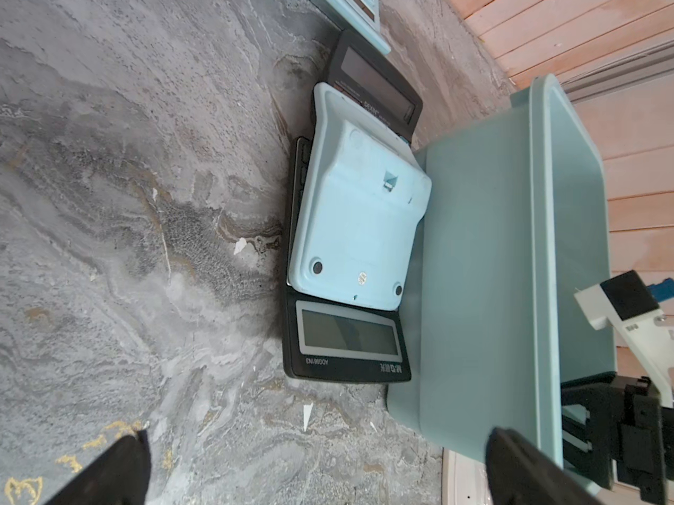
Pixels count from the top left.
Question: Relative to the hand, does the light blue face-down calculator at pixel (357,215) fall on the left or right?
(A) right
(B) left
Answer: (A)

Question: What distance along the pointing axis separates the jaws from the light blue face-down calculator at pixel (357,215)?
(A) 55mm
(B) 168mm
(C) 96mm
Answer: (B)

